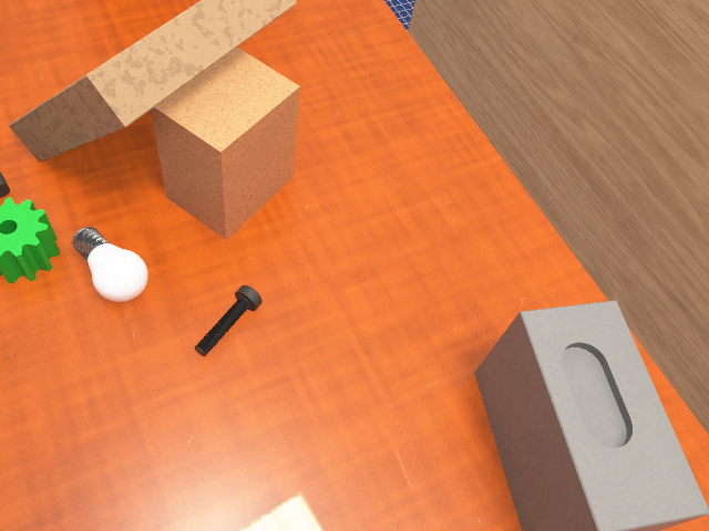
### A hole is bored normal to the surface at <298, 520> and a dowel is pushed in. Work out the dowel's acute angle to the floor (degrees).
90

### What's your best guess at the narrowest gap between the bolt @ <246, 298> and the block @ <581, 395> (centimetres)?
9

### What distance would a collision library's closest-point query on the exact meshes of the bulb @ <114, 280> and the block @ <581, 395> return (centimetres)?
14

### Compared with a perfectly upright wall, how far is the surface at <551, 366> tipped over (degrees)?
90

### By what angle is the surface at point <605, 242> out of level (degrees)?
90

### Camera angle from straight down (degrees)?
33

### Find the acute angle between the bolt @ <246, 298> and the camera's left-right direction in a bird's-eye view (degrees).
56

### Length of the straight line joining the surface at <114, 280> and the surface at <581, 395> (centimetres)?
18

